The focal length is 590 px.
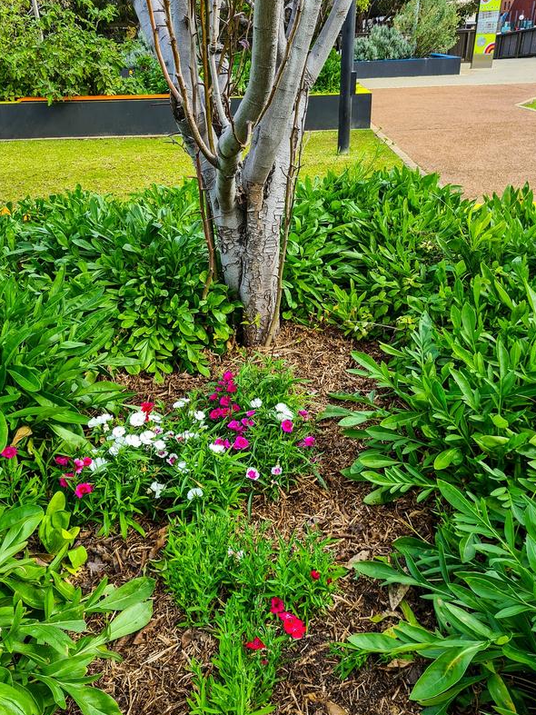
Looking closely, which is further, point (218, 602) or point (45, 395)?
point (45, 395)

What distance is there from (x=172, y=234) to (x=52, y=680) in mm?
2429

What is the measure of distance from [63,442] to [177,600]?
33.0 inches

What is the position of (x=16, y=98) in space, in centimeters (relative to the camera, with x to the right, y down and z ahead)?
(-419, -432, 984)

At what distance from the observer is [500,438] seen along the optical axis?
204 cm

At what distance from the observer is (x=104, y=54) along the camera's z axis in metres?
10.0

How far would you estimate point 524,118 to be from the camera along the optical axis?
10.7 m

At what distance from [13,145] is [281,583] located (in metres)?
9.48

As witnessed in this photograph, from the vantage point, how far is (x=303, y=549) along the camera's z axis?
201 centimetres

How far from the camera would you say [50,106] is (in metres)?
9.52

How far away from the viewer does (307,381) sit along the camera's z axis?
116 inches

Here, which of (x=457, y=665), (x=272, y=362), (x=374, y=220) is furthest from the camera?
(x=374, y=220)

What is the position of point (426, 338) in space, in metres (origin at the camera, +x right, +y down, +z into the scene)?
(0.73, -0.09, 2.71)

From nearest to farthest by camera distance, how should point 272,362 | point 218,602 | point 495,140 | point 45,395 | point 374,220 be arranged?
point 218,602, point 45,395, point 272,362, point 374,220, point 495,140

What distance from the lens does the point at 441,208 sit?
12.9 feet

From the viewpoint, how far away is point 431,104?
13.0 meters

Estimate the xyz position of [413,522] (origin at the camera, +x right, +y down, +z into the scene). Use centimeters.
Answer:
(56, 64, 226)

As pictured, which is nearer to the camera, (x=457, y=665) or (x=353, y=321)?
(x=457, y=665)

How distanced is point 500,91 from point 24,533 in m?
16.5

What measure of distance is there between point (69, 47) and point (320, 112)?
14.3 ft

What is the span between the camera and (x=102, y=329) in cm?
299

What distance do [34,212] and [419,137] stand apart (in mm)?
6979
